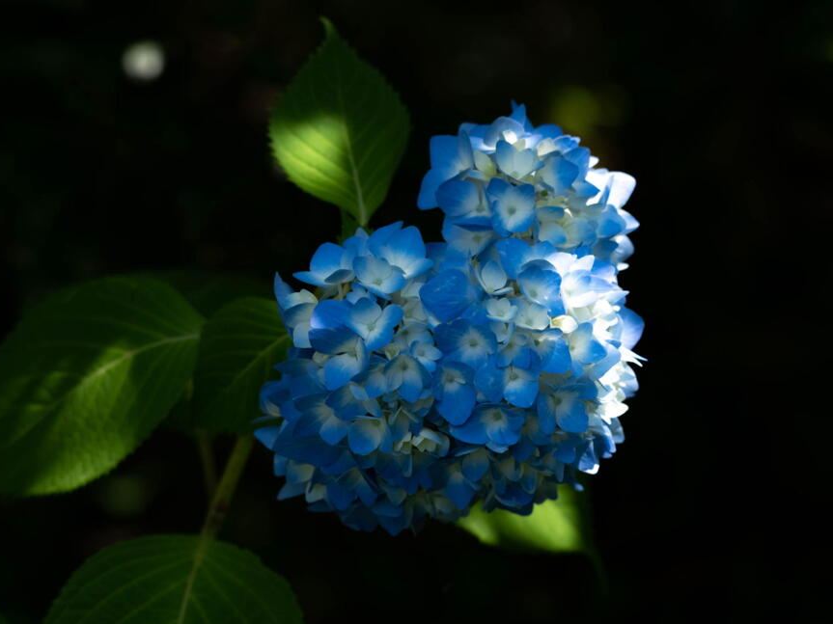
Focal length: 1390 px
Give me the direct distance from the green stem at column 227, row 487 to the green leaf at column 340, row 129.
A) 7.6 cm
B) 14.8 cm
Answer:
B
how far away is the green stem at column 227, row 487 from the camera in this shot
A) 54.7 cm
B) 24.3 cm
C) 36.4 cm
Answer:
A
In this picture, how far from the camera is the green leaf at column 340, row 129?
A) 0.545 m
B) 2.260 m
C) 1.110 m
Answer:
A
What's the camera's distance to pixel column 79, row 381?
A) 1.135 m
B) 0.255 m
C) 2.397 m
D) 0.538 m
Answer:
D
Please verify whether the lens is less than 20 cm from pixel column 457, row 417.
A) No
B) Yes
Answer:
A
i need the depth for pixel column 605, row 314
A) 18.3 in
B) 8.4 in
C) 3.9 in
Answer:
A
